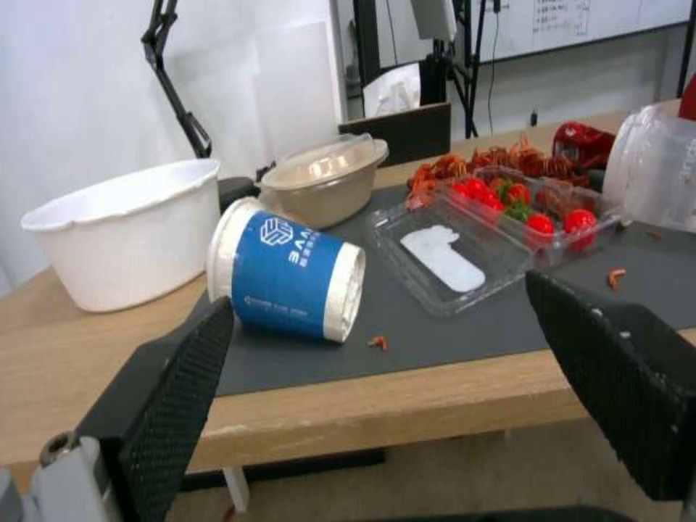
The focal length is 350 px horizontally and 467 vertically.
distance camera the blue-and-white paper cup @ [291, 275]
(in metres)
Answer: around 0.281 m
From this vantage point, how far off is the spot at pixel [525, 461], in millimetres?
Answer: around 1062 mm
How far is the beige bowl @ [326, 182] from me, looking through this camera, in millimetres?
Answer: around 448 mm
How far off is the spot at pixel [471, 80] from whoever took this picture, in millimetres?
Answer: around 1940 mm
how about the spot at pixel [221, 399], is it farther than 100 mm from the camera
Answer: yes
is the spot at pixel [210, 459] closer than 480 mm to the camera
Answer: yes
